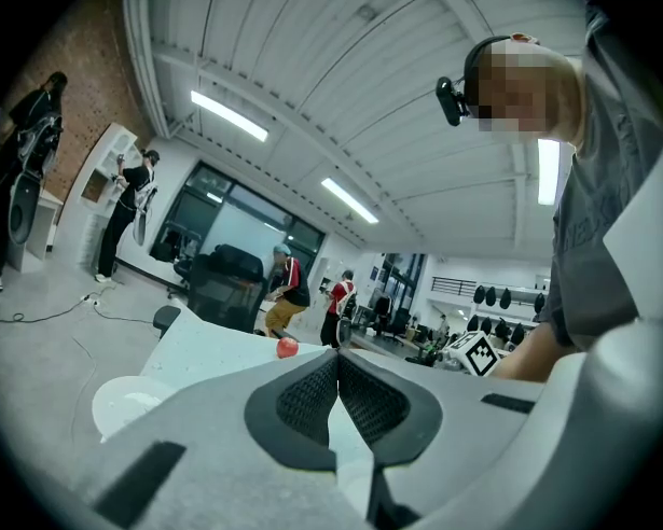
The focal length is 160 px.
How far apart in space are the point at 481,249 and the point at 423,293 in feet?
9.855

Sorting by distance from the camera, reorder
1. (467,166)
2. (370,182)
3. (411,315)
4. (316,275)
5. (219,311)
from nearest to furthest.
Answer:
1. (219,311)
2. (467,166)
3. (370,182)
4. (316,275)
5. (411,315)

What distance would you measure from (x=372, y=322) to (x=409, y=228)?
341.6 cm

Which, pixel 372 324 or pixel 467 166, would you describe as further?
pixel 372 324

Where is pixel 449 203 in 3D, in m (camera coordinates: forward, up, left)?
(2.134, 0.971, -1.818)

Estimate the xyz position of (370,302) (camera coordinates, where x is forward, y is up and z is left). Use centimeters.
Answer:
(522.7, -122.9, -128.1)

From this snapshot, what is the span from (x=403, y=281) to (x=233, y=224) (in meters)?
5.168

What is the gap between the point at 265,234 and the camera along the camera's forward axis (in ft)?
12.194

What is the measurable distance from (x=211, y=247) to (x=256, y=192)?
5.304 ft

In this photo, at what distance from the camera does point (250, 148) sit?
2.464 meters

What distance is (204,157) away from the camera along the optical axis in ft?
8.425

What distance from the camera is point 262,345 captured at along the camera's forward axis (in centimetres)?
56.6

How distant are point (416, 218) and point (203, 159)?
4600 millimetres

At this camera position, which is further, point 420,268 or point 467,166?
point 420,268

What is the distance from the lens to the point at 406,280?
5.183m

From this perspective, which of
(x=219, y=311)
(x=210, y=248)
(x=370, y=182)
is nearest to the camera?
(x=219, y=311)

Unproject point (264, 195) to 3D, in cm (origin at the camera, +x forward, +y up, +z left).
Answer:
(356.4, 166.0, 158.5)

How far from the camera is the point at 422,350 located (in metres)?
2.227

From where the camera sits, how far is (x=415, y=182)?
2084mm

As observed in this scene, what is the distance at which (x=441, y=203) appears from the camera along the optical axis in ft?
7.260

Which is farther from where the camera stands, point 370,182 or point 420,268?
point 420,268

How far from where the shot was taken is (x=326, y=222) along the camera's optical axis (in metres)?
4.223

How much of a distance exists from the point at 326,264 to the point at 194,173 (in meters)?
3.629
